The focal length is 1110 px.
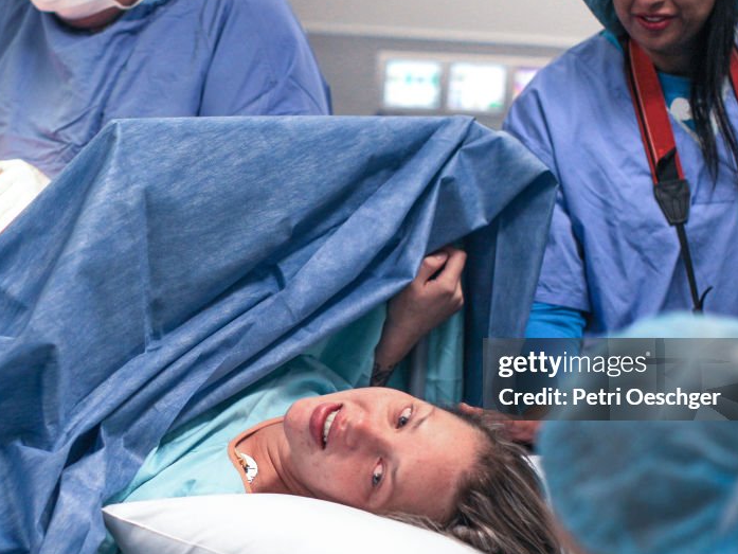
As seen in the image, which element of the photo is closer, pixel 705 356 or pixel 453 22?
pixel 705 356

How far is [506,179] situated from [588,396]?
104cm

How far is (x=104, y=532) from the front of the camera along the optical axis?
136 centimetres

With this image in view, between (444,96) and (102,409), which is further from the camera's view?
(444,96)

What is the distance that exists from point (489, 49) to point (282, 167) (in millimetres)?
1628

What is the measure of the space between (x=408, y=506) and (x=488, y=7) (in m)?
1.94

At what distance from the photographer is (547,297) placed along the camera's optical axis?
1.83 metres

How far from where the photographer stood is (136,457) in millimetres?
1486

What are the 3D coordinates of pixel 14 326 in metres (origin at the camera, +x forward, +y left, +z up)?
(1.50, 0.48, -0.07)

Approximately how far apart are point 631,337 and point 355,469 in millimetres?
802

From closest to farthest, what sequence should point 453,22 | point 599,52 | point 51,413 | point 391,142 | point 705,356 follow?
1. point 705,356
2. point 51,413
3. point 391,142
4. point 599,52
5. point 453,22

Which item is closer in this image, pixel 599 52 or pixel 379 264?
pixel 379 264

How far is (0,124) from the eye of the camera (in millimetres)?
2086

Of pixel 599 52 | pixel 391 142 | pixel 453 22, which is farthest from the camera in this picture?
pixel 453 22

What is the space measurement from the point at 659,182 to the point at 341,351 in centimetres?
60

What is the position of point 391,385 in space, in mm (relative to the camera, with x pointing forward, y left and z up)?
(1798, -36, -176)

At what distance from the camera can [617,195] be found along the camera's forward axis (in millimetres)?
1851

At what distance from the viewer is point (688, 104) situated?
1.90m

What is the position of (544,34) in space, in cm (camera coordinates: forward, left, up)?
(310, -49, 68)

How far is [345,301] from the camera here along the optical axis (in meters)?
1.63

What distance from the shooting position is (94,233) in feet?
4.77

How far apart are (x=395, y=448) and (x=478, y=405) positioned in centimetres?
35

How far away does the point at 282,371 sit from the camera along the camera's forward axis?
1.70m
